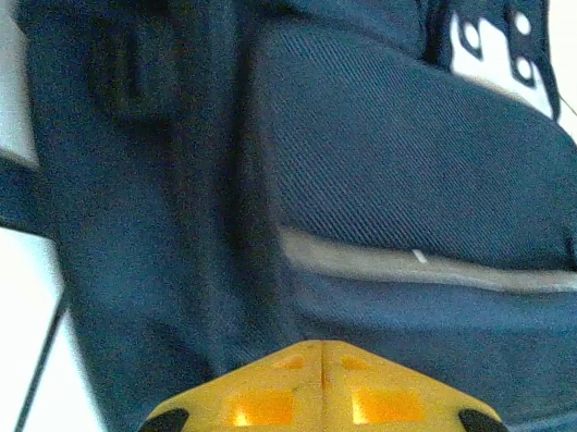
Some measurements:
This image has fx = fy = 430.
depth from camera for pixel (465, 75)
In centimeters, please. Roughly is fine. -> Approximately 25 centimeters
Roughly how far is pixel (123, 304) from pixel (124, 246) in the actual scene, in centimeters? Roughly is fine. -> Approximately 2 centimeters
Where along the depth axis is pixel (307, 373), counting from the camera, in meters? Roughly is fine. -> Approximately 0.08 meters
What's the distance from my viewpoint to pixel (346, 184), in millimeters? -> Approximately 162 millimeters
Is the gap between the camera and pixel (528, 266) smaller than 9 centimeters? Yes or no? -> No
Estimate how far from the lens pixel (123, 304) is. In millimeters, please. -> Approximately 166 millimeters
